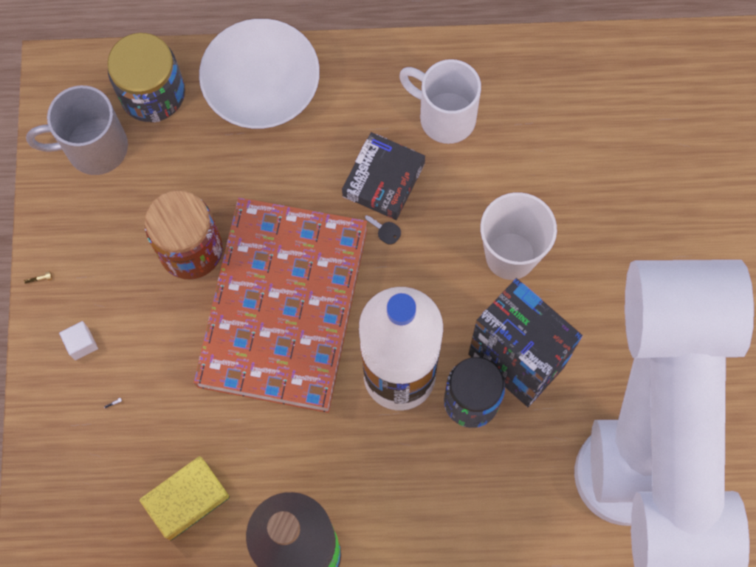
Determine the distance from the box at column 383, row 176 to the point at column 526, row 531. Roughly is fine.
Answer: Around 0.5 meters.
Out of the bowl at column 259, row 73 and the jar at column 474, row 392, which is closer in?
Answer: The jar.
Which lies at a shorter distance from the camera: the box at column 383, row 176 or the point at column 182, row 30?
Answer: The box at column 383, row 176.
What distance separates the point at column 492, row 536 from the camera? Roughly is fine.
Answer: Around 1.5 meters.
Is the mug at column 446, row 94 more distant from the camera than 1 meter? Yes or no?
Answer: Yes.
Tell me how far it is between the jar at column 474, row 392 and the mug at column 446, row 94. Roughly is fine.
Answer: Around 0.4 meters.
